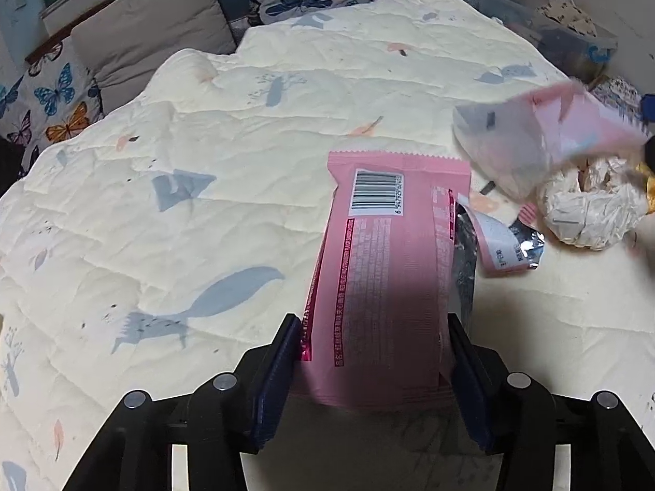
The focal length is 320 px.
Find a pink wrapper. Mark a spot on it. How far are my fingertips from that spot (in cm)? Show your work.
Where the fingertips would meet: pixel (367, 324), depth ≈ 13.1 cm
Pink wrapper: pixel (376, 342), depth ≈ 10.2 cm
Forward = object depth − fingertip depth = 10.2 − 13.1 = -2.9 cm
Right of the fingertips ≈ 0.3 cm
Down from the fingertips ≈ -0.1 cm
Straight-line distance = √(forward² + right² + down²) = √((-2.9)² + 0.3² + (-0.1)²) = 2.9 cm
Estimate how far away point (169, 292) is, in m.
0.142
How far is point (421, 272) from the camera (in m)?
0.114
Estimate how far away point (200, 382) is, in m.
0.118
